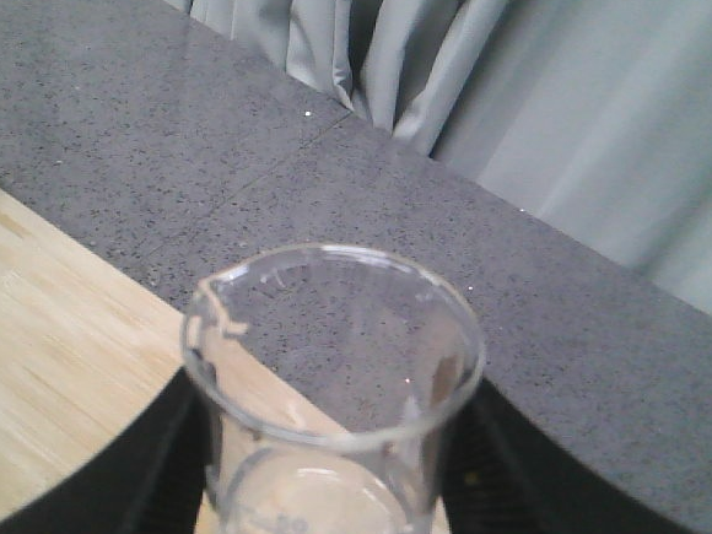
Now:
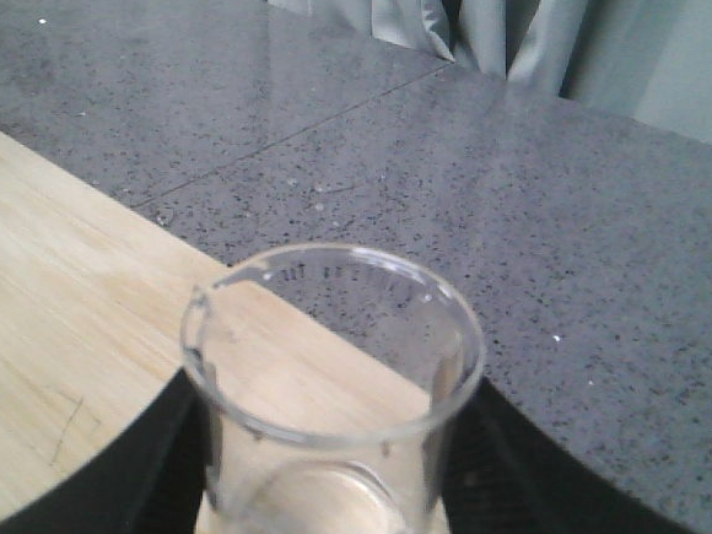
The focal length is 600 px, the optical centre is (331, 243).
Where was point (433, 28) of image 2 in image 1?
[340, 83]
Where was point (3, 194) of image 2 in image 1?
[43, 271]
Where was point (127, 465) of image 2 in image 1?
on the gripper
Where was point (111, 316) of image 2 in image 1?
[154, 384]
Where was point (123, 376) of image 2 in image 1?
hidden
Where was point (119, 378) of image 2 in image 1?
hidden
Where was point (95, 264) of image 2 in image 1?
[131, 339]
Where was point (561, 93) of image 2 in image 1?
[431, 154]
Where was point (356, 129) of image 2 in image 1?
[284, 187]
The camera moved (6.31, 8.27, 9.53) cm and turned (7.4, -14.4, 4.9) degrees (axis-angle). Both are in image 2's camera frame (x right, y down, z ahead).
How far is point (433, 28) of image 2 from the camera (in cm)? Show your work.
Same point in image 1: (340, 83)
Lens distortion: small
With the camera's turn undone = (340, 83) rotated by (-7.4, 14.4, -4.9) degrees = (482, 153)
Disparity in y = 153 - 28 = 125 px
Pixels from centre = 153 - 243 = -90 px
Depth = (focal length · move down - pixels from centre · move ahead) / disparity = (600 · 8.27 - (-90) · 9.53) / 125 = (4962 - (-857.7)) / 125 = 5819.7 / 125 = 46.6 cm
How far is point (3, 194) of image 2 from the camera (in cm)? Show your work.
Same point in image 1: (43, 271)
Lens distortion: small
With the camera's turn undone = (43, 271) rotated by (-7.4, 14.4, -4.9) degrees = (215, 361)
Disparity in x = 215 - 3 = 212 px
Pixels from centre = 215 - 331 = -116 px
Depth = (focal length · move right - pixels from centre · move ahead) / disparity = (600 · 6.31 - (-116) · 9.53) / 212 = (3786 - (-1105.48)) / 212 = 4891.48 / 212 = 23.1 cm
